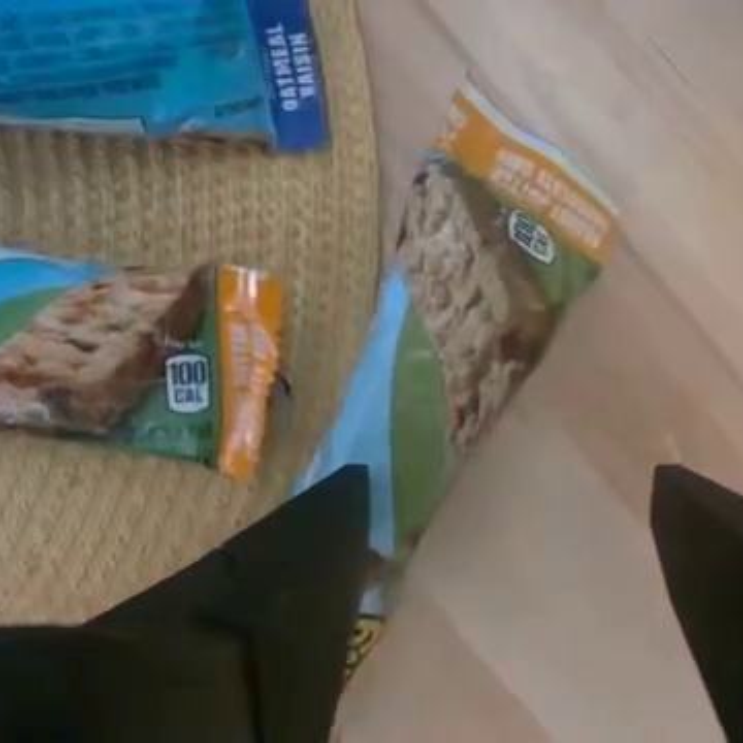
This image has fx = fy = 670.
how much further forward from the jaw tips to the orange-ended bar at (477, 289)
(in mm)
11
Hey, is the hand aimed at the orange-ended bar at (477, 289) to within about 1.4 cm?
no
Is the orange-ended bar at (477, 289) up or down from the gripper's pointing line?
up
